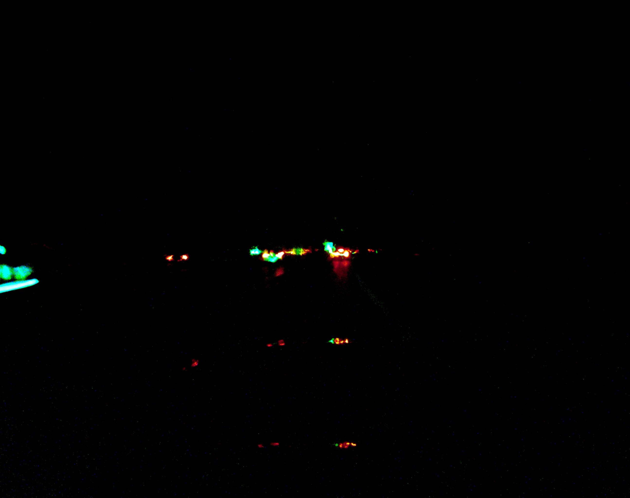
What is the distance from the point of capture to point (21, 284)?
449 inches

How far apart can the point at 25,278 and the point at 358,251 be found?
49.2m

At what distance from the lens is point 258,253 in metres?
21.6

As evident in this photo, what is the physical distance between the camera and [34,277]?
41.3 feet

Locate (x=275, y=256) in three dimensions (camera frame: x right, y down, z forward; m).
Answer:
(-3.97, 0.82, 21.59)

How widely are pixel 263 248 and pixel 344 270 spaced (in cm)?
863

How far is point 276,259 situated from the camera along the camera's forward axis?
21.5 meters

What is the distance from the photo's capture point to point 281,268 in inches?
730

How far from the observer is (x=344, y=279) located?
11.6m

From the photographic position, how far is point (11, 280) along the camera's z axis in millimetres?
11545

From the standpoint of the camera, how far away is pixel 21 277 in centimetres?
1197

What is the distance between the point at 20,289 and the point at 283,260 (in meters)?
15.0

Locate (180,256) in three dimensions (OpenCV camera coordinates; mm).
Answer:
(-11826, 748, 20043)

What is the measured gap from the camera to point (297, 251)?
181ft

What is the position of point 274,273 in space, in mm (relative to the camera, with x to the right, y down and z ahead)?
(-2863, 1641, 15059)
